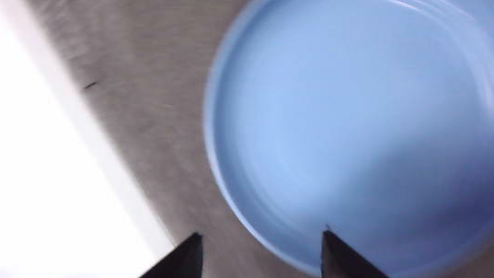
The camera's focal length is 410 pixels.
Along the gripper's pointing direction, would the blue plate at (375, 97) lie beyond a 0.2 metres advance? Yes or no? no
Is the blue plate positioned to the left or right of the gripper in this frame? right
